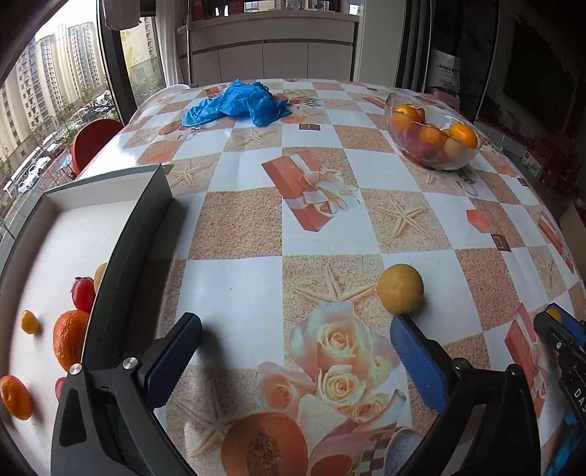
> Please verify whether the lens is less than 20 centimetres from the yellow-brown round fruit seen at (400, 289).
yes
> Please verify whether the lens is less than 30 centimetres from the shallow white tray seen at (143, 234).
yes
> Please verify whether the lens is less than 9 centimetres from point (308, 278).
no
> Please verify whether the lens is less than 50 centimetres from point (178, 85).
no
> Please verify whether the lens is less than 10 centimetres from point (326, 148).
no
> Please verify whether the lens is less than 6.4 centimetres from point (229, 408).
no
